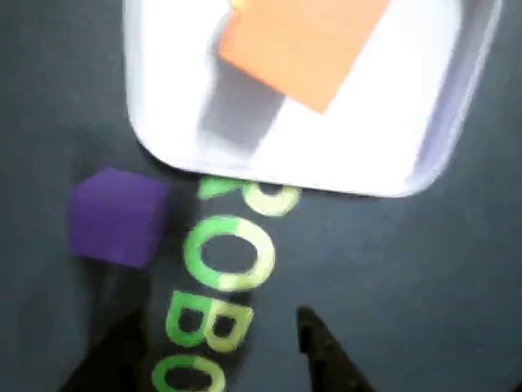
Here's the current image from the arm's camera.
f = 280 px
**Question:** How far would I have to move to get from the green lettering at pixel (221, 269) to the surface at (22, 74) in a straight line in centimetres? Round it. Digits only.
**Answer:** 12

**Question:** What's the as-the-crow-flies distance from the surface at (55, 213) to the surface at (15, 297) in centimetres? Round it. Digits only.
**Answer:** 6

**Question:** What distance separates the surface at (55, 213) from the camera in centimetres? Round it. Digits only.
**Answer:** 13

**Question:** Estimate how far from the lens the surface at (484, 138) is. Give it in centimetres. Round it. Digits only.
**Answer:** 12

